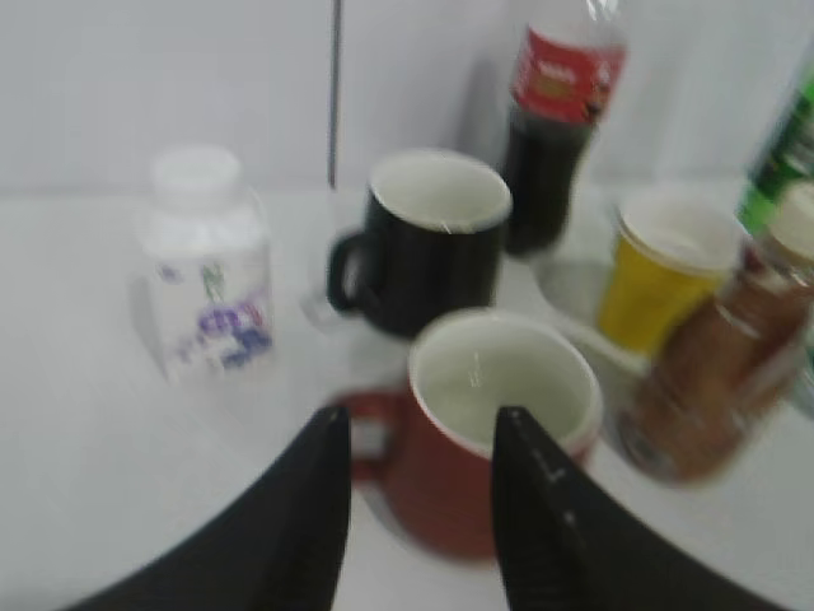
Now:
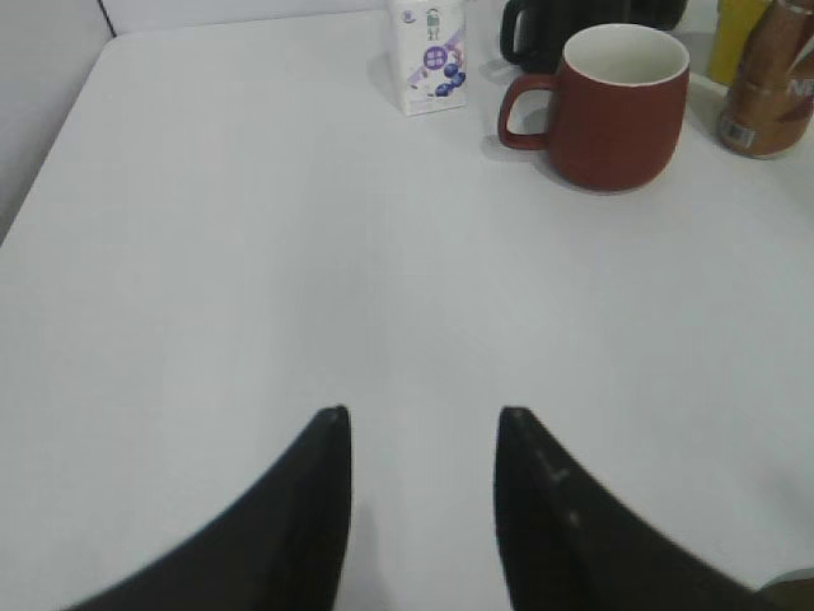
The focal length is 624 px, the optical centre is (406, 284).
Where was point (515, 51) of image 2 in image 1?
[349, 297]
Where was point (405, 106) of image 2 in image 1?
[171, 376]
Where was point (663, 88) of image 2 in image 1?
hidden
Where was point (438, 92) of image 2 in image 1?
[226, 361]
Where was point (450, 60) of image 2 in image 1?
[245, 323]
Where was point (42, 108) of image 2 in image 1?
out of view
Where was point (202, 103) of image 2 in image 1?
out of view
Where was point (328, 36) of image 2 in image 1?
[82, 232]
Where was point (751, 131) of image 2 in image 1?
[667, 456]
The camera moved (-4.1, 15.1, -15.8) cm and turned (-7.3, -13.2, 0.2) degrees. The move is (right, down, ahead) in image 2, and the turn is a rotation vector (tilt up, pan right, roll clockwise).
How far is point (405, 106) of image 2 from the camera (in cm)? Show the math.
Same point in image 1: (171, 376)
Lens distortion: small
With the camera's turn undone = (171, 376) rotated by (7.3, 13.2, -0.2) degrees = (326, 293)
Disparity in y = 293 - 106 = 187 px
Pixels from centre = 293 - 284 = 9 px
Depth = (focal length * move down - pixels from centre * move ahead) / disparity = (624 * 15.1 - 9 * (-15.8)) / 187 = (9422.4 - (-142.2)) / 187 = 9564.6 / 187 = 51.1 cm
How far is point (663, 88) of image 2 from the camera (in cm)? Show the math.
Same point in image 1: hidden, so can't triangulate
Depth ~ 37.6 cm
